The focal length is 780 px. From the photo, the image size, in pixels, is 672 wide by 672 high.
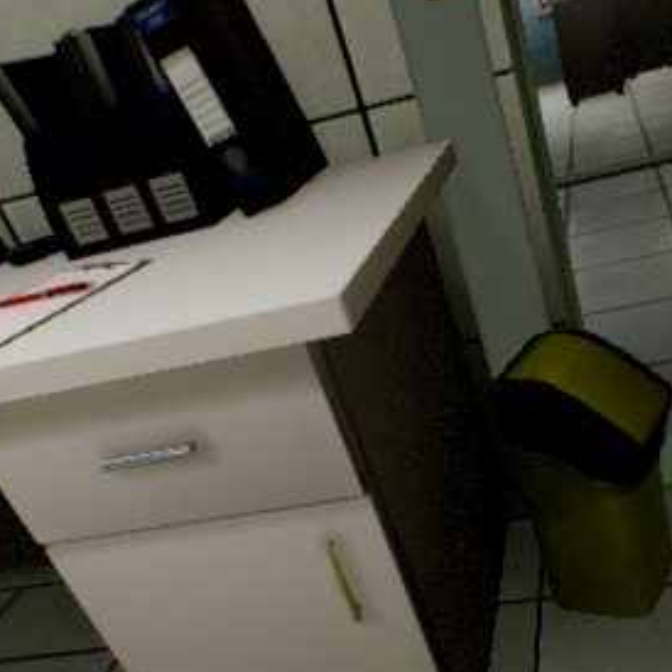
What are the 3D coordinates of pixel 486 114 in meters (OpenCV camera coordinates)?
(0.28, -0.40, 1.47)

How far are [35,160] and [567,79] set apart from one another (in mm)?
6362

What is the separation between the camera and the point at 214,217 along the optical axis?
1.41m

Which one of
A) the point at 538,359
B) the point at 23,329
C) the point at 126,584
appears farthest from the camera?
the point at 538,359

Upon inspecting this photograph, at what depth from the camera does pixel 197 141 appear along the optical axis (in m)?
1.42

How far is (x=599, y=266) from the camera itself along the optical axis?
3218mm

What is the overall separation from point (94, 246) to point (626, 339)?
5.58 feet

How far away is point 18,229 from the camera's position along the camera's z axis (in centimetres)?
186

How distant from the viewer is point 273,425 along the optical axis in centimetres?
99

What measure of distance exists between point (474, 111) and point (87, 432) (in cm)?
88

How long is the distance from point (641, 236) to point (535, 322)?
2.07 metres

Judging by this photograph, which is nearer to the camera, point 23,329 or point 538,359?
point 23,329

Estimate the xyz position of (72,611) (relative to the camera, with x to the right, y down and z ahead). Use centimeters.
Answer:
(-67, 73, 213)

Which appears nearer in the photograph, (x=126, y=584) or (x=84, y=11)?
(x=126, y=584)

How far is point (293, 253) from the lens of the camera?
1.04 meters

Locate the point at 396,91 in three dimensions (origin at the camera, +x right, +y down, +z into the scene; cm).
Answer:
(12, -44, 152)

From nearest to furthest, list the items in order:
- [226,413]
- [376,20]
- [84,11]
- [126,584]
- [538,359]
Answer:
[226,413] → [126,584] → [538,359] → [376,20] → [84,11]

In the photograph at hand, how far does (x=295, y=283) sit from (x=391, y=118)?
0.74 metres

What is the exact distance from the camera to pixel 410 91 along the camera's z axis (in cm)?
151

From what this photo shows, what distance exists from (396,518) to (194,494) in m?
0.27

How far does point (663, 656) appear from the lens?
4.16ft

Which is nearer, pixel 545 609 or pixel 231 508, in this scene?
pixel 231 508

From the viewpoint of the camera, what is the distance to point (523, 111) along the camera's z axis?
147 centimetres
